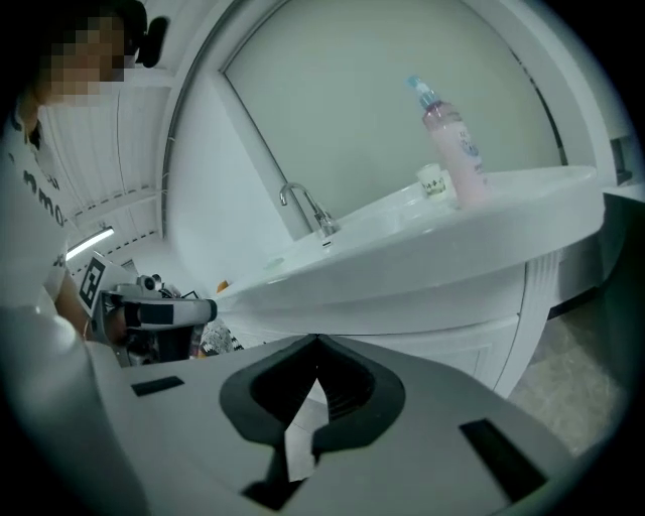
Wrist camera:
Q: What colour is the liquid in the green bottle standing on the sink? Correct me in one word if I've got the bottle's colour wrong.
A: Pink
Q: Report the depth value at the spot at (276, 298). I need it in cm.
A: 21.4
Q: camera to the point at (433, 346) distance pls
I need it in cm.
A: 16.1
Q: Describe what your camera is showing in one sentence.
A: A gripper with black jaws is in front of a white bathroom sink with a tap, a pump bottle and a small cup on it, while a person stands at the left edge of the view.
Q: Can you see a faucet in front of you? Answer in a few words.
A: Yes, a metal one.
Q: I'd like the distance from the camera to the spot at (335, 232). I need it in cm.
A: 62.0
Q: The spot at (269, 304) is how far from the camera in cm?
A: 23.4
